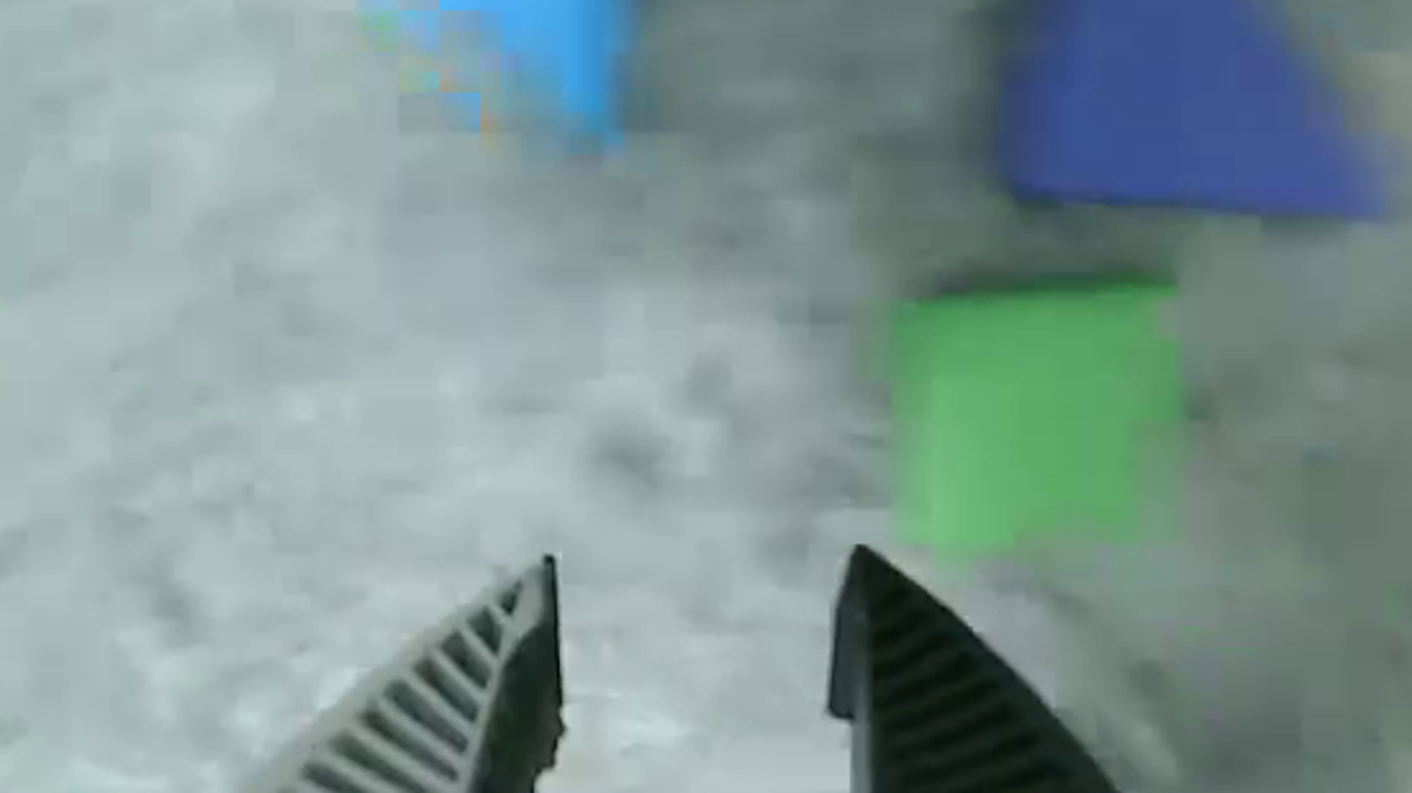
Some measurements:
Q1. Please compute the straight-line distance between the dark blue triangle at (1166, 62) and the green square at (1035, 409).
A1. about 4.4 centimetres

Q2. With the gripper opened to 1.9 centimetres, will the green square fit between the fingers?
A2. no

